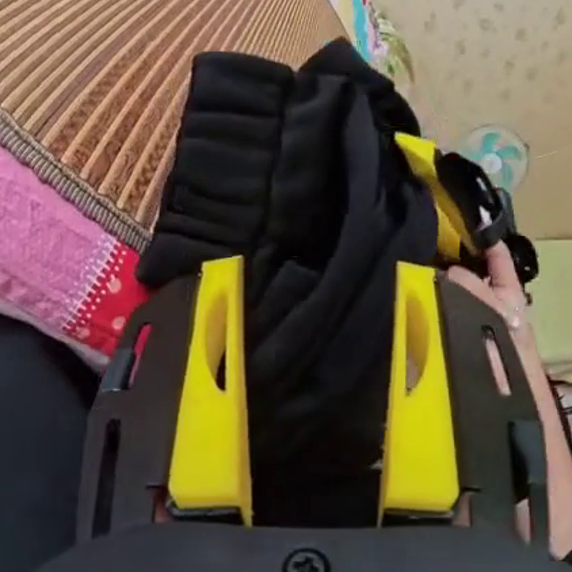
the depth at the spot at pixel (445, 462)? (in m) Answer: 0.065 meters.
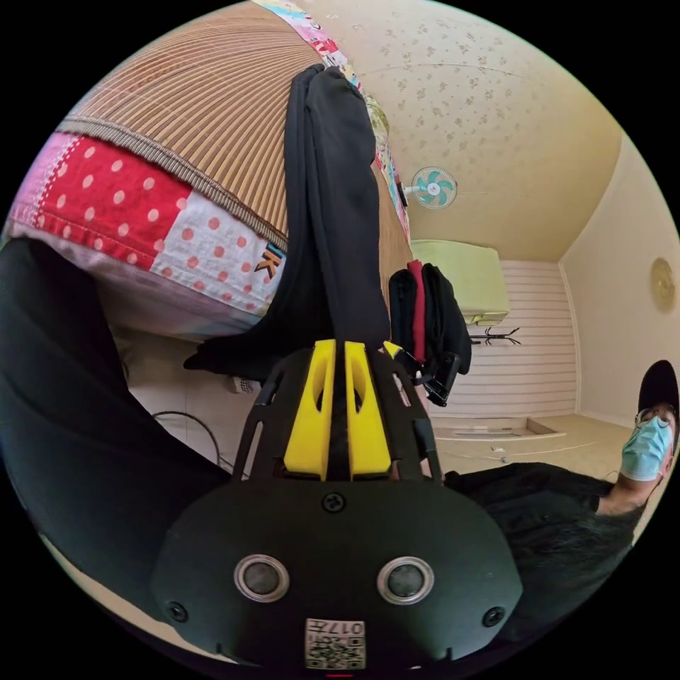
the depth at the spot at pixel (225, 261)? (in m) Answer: 0.125 meters.
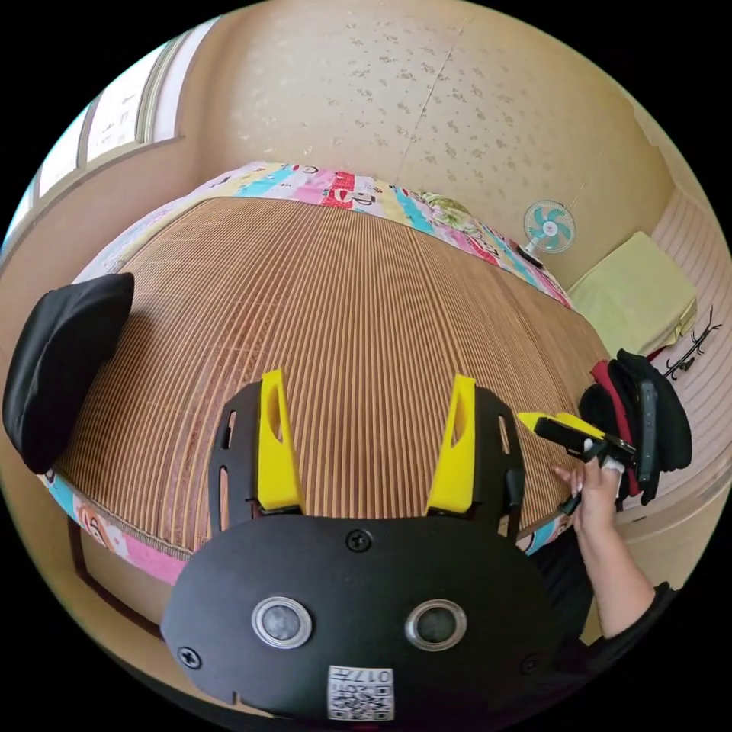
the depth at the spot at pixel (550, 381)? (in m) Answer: 0.372 meters.
